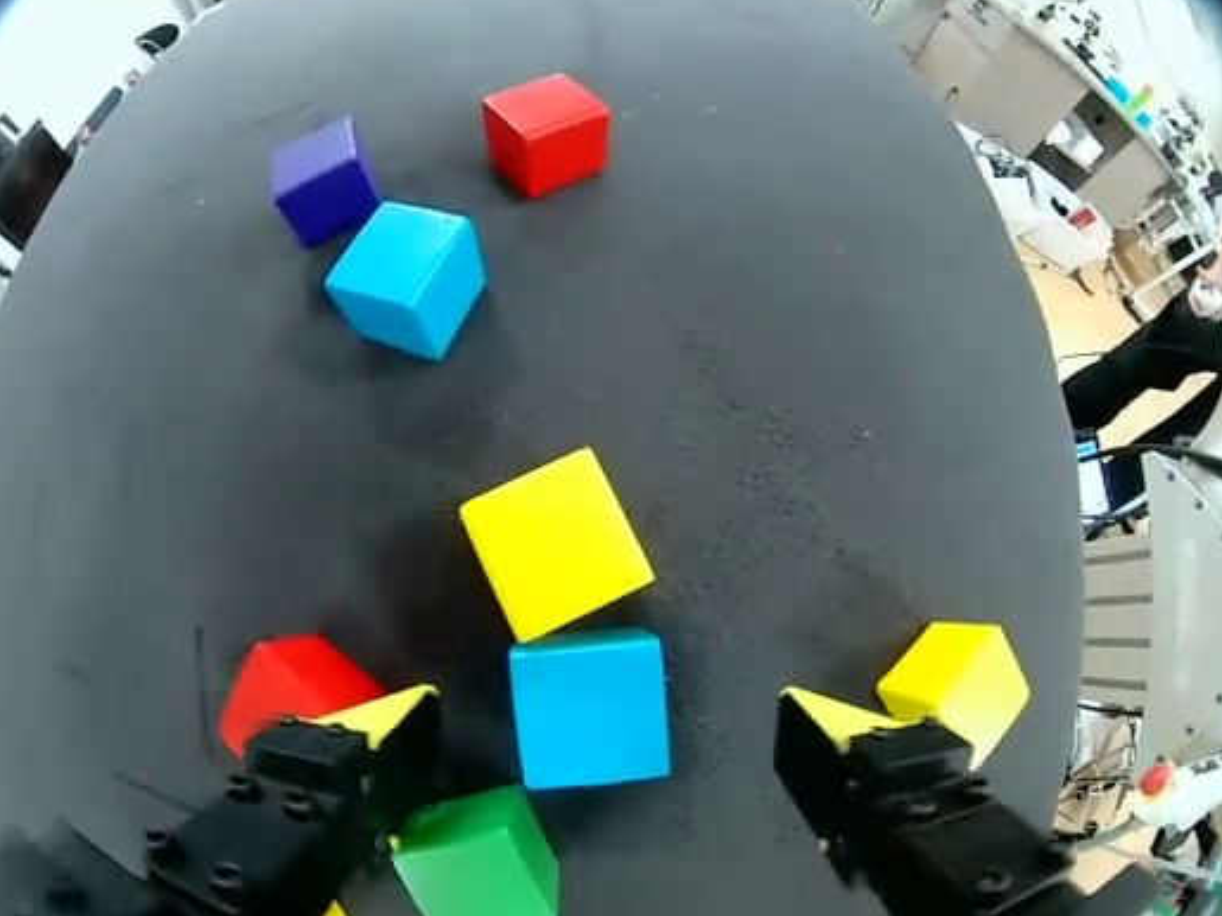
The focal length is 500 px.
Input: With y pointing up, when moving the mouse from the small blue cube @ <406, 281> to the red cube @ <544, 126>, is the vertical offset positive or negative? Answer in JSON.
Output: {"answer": "positive"}
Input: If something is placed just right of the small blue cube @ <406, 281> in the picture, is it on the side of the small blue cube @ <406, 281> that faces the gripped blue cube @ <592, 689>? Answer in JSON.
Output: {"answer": "yes"}
